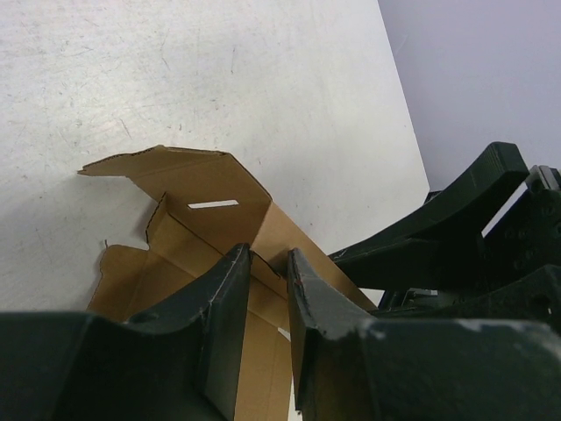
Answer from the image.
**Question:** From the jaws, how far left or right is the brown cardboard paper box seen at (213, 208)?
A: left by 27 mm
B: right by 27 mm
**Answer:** A: left by 27 mm

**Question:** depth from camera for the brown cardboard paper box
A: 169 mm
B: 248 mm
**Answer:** A: 169 mm

